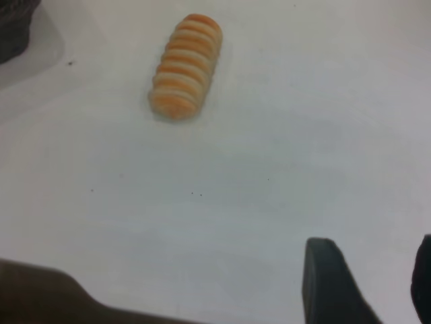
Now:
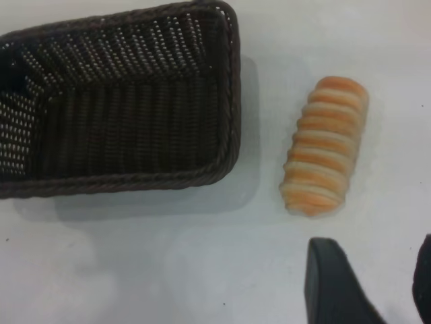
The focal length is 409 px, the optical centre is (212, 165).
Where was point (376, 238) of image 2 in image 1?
[223, 140]
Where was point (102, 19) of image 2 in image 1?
out of view
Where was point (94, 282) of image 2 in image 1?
out of view
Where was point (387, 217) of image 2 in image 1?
[232, 125]
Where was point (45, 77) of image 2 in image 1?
out of view
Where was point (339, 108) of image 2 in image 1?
[200, 35]
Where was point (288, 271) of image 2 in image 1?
[152, 164]
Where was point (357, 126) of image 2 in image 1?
[213, 52]
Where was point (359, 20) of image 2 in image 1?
out of view
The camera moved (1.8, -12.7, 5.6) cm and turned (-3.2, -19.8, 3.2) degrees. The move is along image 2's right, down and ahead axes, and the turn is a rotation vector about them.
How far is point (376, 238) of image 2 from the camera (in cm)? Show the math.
In image 1: (223, 140)
Lens distortion: small
Corrected for the turn = (223, 140) rotated by (3.2, 19.8, -3.2) degrees = (370, 109)
Disparity in y = 109 - 238 = -129 px
Pixels from centre = 109 - 165 = -56 px
Depth = (focal length * move down - pixels from centre * move ahead) / disparity = (409 * (-12.7) - (-56) * 5.6) / (-129) = (-5194.3 - (-313.6)) / (-129) = -4880.7 / (-129) = 37.8 cm
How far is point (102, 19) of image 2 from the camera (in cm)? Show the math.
In image 1: out of view, so can't triangulate
Estimated depth: about 43.7 cm
